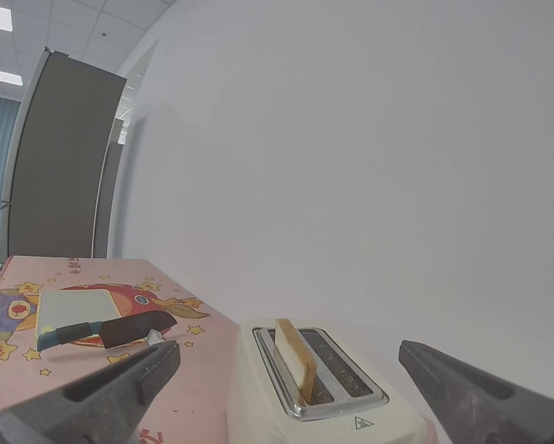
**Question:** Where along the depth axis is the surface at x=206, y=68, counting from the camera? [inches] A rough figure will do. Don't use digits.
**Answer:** Thirty-four inches

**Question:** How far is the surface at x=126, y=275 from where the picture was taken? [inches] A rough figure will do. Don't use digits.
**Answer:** Twenty-nine inches

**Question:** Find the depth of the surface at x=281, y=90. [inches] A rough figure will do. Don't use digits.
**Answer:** Twenty-three inches

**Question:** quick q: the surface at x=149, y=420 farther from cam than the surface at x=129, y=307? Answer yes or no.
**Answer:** No

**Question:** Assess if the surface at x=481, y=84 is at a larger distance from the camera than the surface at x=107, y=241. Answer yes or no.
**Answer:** No

